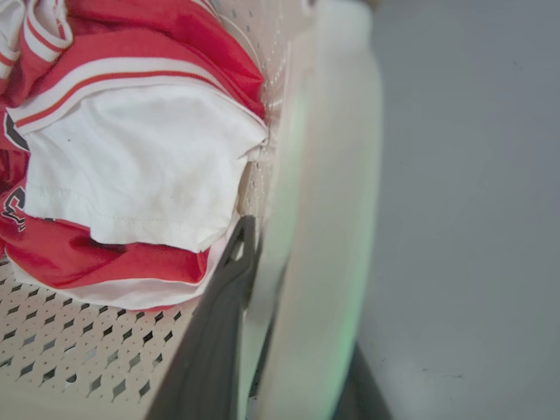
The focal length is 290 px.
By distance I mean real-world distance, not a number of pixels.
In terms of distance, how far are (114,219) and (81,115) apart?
62 millimetres

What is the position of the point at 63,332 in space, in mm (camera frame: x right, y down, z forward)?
(-137, 78, 172)

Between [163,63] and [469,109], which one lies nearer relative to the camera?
[163,63]

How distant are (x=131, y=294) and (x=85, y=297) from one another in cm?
3.1

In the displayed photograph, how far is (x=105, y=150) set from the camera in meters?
0.161

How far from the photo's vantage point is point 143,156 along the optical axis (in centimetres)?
16.3

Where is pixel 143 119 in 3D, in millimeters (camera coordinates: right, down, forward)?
(-77, -51, 157)

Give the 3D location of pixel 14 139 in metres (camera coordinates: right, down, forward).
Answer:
(-0.165, -0.044, 0.166)

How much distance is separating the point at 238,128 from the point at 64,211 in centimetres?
11.9

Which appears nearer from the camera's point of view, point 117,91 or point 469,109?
point 117,91

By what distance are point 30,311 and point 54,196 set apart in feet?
0.266

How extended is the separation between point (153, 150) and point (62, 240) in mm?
86

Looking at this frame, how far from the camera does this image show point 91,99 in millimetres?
153

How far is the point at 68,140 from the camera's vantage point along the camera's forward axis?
0.526 feet

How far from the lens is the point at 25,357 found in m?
0.159

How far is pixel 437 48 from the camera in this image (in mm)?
249

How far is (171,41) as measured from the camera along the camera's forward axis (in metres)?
0.155

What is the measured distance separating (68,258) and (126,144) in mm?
85

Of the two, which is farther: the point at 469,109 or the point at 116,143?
the point at 469,109

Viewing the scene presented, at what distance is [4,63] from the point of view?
15.0 cm

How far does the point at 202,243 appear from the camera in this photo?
174 mm
